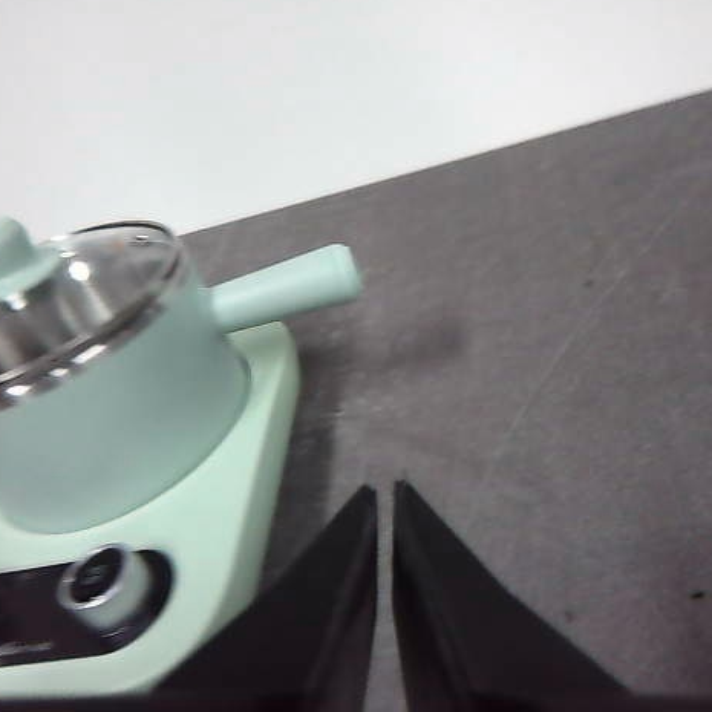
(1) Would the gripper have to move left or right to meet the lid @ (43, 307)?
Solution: left
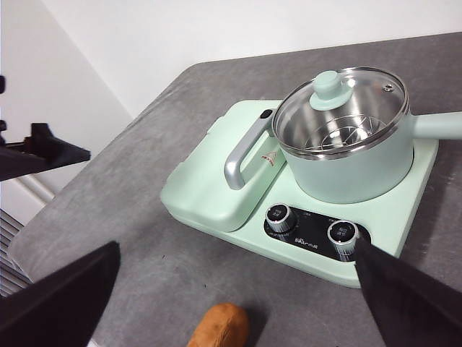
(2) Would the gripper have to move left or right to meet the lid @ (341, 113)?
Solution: right
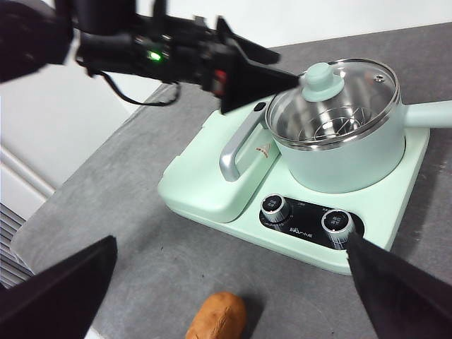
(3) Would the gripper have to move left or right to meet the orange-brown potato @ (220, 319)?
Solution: left
